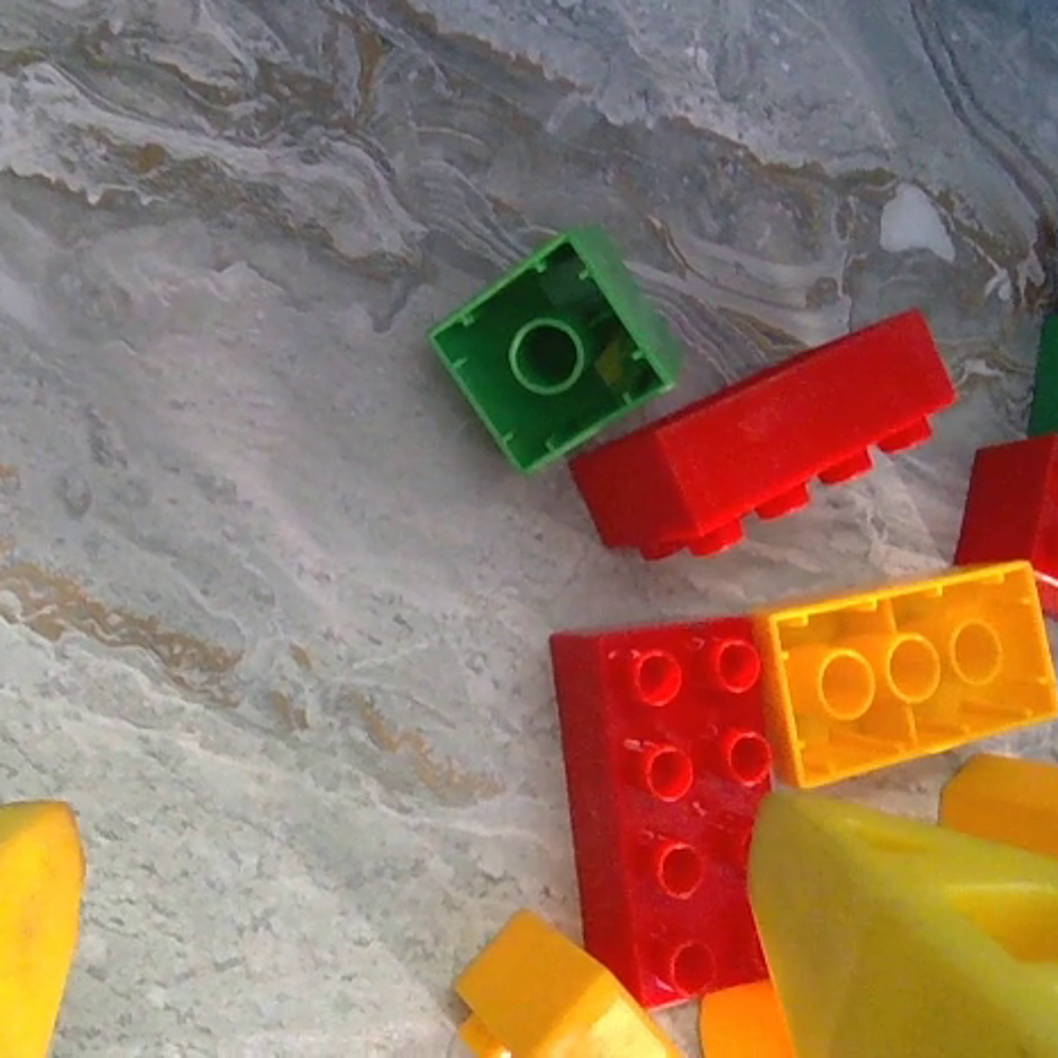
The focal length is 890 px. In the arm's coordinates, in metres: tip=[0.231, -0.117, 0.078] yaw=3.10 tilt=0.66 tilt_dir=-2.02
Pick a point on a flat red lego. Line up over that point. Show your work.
Flat red lego: pixel (673, 798)
Going straight down, the gripper lands at: (300, 770)
Error right in the image ~ 0.058 m
Error up in the image ~ -0.004 m
Image right, in the arm's axes = (cos(yaw), sin(yaw)) = (cos(3.10), sin(3.10)) = (-0.999, 0.042)
Image up, in the arm's axes = (-sin(yaw), cos(yaw)) = (-0.042, -0.999)
Move = error right * image right + error up * image up = 0.058 * (-0.999, 0.042) + (-0.004) * (-0.042, -0.999) = (-0.058, 0.006) m
Goal = tip + move = (0.231, -0.117) + (-0.058, 0.006) = (0.173, -0.111) m
Length of the move = sqrt((-0.058)**2 + 0.006**2) = 0.058 m
Lined up to begin with (within 0.02 m)? 0.058 >= 0.02, so no
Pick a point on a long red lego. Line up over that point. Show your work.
Long red lego: pixel (763, 434)
Going straight down, the gripper lands at: (300, 770)
Error right in the image ~ 0.073 m
Error up in the image ~ 0.057 m
Image right, in the arm's axes = (cos(yaw), sin(yaw)) = (cos(3.10), sin(3.10)) = (-0.999, 0.042)
Image up, in the arm's axes = (-sin(yaw), cos(yaw)) = (-0.042, -0.999)
Move = error right * image right + error up * image up = 0.073 * (-0.999, 0.042) + 0.057 * (-0.042, -0.999) = (-0.075, -0.054) m
Goal = tip + move = (0.231, -0.117) + (-0.075, -0.054) = (0.156, -0.171) m
Length of the move = sqrt((-0.075)**2 + (-0.054)**2) = 0.092 m
Lined up to begin with (within 0.02 m)? 0.092 >= 0.02, so no
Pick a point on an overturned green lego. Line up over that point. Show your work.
Overturned green lego: pixel (552, 350)
Going straight down, the gripper lands at: (300, 770)
Error right in the image ~ 0.042 m
Error up in the image ~ 0.075 m
Image right, in the arm's axes = (cos(yaw), sin(yaw)) = (cos(3.10), sin(3.10)) = (-0.999, 0.042)
Image up, in the arm's axes = (-sin(yaw), cos(yaw)) = (-0.042, -0.999)
Move = error right * image right + error up * image up = 0.042 * (-0.999, 0.042) + 0.075 * (-0.042, -0.999) = (-0.045, -0.073) m
Goal = tip + move = (0.231, -0.117) + (-0.045, -0.073) = (0.186, -0.190) m
Length of the move = sqrt((-0.045)**2 + (-0.073)**2) = 0.086 m
Lined up to begin with (within 0.02 m)? 0.086 >= 0.02, so no
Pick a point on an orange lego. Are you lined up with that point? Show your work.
Orange lego: pixel (911, 675)
Going straight down, the gripper lands at: (300, 770)
Error right in the image ~ 0.115 m
Error up in the image ~ 0.016 m
Image right, in the arm's axes = (cos(yaw), sin(yaw)) = (cos(3.10), sin(3.10)) = (-0.999, 0.042)
Image up, in the arm's axes = (-sin(yaw), cos(yaw)) = (-0.042, -0.999)
Move = error right * image right + error up * image up = 0.115 * (-0.999, 0.042) + 0.016 * (-0.042, -0.999) = (-0.116, -0.011) m
Goal = tip + move = (0.231, -0.117) + (-0.116, -0.011) = (0.115, -0.128) m
Length of the move = sqrt((-0.116)**2 + (-0.011)**2) = 0.117 m
Lined up (within 0.02 m)? 0.117 >= 0.02, so no
